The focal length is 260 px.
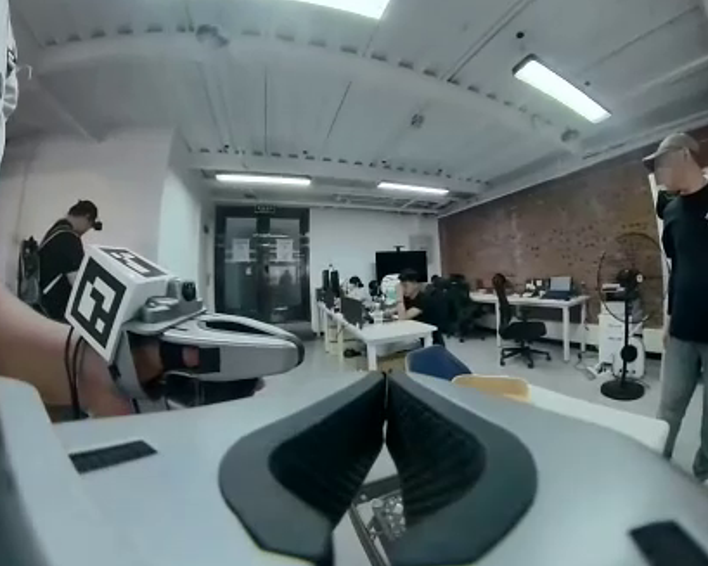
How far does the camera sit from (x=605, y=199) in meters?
2.425

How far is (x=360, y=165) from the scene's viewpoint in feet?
12.724

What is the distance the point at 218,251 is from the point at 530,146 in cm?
579.6

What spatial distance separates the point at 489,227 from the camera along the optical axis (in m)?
4.670

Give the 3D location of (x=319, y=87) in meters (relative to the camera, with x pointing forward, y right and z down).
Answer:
(2.038, -0.380, -1.799)

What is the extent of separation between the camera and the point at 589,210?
267.4cm

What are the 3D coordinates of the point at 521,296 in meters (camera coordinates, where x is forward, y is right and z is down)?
(3.630, 2.636, 0.286)

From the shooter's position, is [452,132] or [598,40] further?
[452,132]

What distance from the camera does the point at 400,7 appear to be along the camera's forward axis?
1133mm

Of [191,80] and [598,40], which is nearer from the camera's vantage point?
[598,40]

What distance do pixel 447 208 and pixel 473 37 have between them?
14.669 feet

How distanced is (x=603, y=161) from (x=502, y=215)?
2.075 meters

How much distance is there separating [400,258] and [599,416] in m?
5.274

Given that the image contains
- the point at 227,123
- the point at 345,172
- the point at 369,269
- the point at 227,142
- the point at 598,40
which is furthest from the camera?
the point at 369,269

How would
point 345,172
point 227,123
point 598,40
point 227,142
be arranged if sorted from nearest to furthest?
point 598,40
point 227,123
point 227,142
point 345,172

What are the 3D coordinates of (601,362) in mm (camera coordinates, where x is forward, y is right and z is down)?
(2206, 2791, 1045)

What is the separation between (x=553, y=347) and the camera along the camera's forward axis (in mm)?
3259

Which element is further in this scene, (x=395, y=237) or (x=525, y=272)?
(x=395, y=237)

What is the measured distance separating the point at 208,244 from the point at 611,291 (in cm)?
641.2

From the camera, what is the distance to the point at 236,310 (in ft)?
16.810

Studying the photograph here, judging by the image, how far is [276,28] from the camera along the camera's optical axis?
133.4 cm

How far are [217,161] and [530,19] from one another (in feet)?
12.778

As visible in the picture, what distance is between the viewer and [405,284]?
2.643m
